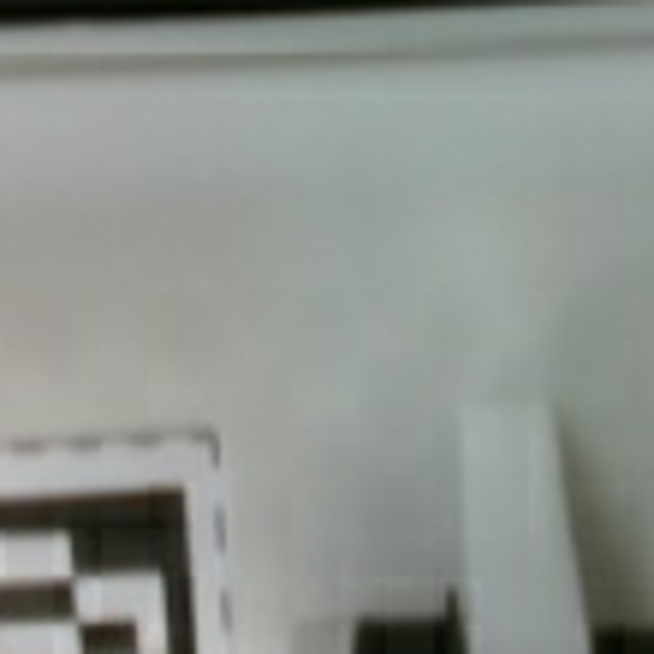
distance camera to point (139, 389)	106 mm
lens-to-point (151, 597) distance	112 mm
camera-to-point (246, 157) distance	99 mm
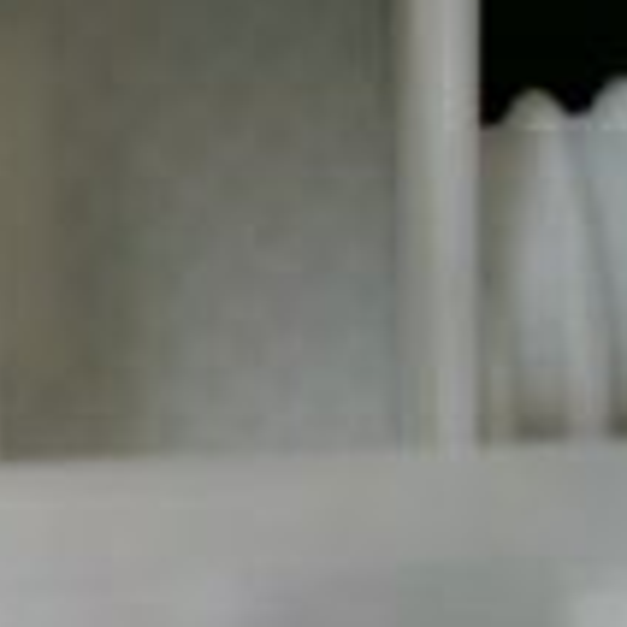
distance camera to point (612, 162)	91 mm
lens-to-point (316, 115) distance	126 mm
camera-to-point (535, 115) distance	93 mm
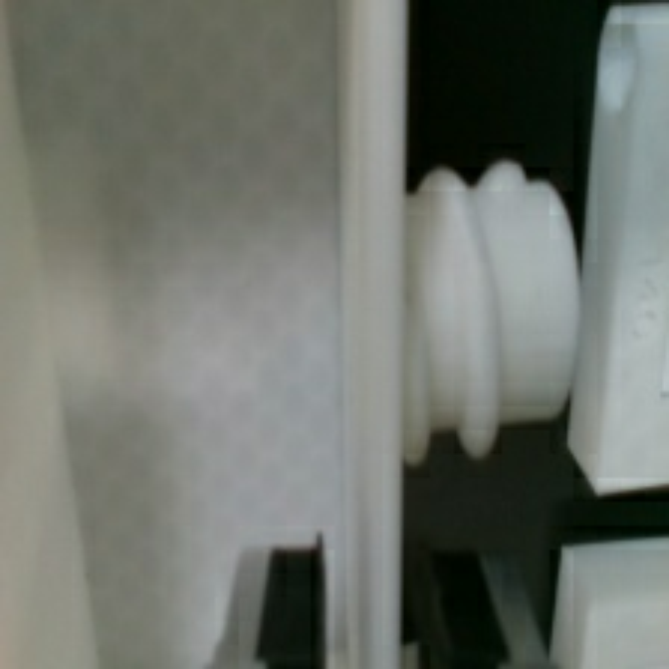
distance camera to point (628, 279)	94 mm
lens-to-point (335, 234) distance	98 mm
camera-to-point (141, 440) distance	104 mm
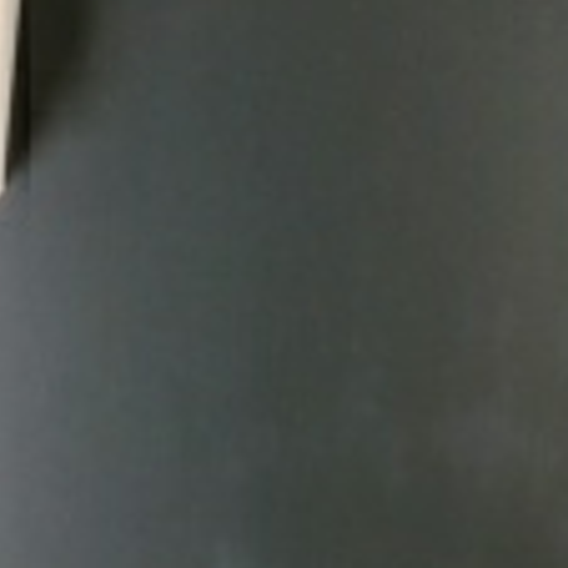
distance camera to point (268, 128)	195 mm
lens-to-point (520, 143) distance	200 mm
camera-to-point (545, 324) distance	205 mm
